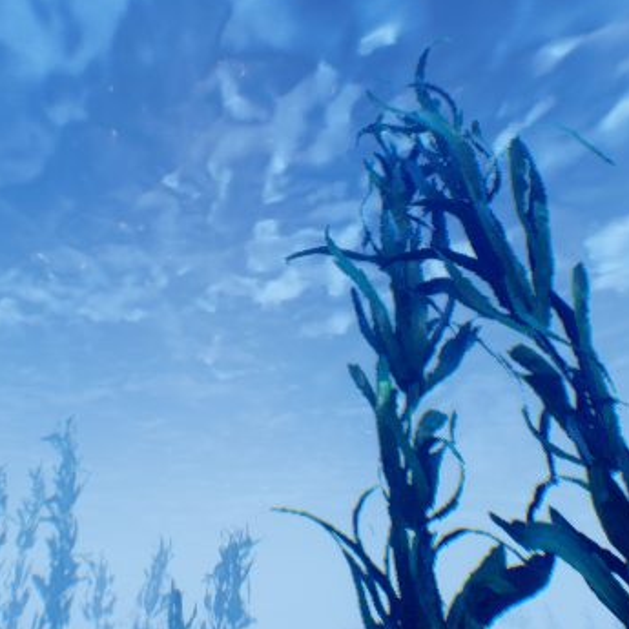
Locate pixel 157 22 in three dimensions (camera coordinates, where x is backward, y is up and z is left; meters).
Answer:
(-9.54, 5.26, 2.80)

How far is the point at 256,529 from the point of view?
51.6 m

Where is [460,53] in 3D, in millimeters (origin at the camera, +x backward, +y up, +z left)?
(-10979, 4969, -2741)

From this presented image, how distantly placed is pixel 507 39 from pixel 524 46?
1.30ft

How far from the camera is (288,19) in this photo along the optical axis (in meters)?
9.83

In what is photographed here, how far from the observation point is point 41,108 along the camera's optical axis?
35.9ft

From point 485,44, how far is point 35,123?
363 inches

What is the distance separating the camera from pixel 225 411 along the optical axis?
27251 mm

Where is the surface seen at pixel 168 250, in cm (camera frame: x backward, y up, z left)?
(-1588, 180, 410)

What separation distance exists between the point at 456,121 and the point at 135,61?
7.58 meters

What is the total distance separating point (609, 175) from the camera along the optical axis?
14.7 meters

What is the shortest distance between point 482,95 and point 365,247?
5.55 metres

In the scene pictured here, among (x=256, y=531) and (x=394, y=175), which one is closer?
(x=394, y=175)

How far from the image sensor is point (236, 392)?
2540 cm

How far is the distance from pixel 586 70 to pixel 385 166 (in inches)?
343

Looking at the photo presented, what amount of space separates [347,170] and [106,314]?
32.4 ft

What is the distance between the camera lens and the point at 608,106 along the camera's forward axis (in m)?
12.6

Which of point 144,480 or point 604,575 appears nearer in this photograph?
point 604,575

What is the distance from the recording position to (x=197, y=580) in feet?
265

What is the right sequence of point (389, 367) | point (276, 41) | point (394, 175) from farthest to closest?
point (276, 41)
point (394, 175)
point (389, 367)

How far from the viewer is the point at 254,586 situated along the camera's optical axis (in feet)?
282

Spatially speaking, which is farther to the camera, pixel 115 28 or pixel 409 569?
pixel 115 28

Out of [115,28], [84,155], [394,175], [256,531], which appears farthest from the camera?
[256,531]
